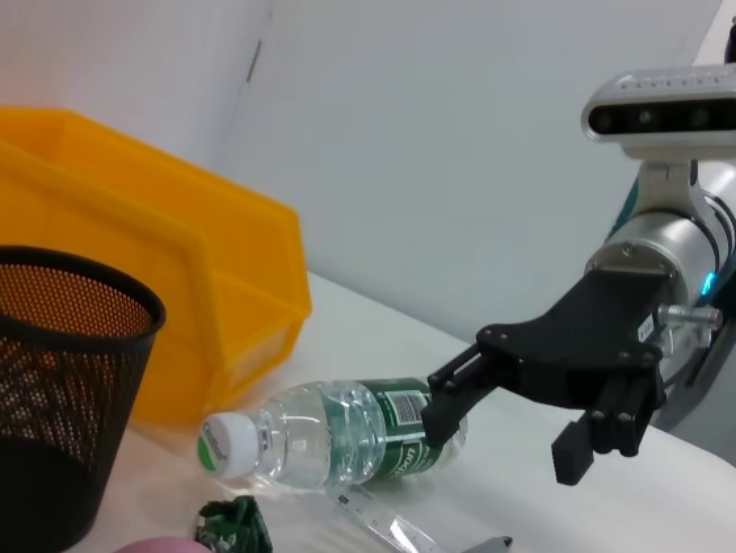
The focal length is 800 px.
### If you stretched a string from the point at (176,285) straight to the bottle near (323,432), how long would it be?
108 mm

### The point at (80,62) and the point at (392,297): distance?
404 mm

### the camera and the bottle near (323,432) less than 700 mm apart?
Yes

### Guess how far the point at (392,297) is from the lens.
851 mm

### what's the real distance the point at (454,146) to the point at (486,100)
53 mm

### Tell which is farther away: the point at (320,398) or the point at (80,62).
The point at (80,62)

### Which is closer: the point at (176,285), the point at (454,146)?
The point at (176,285)

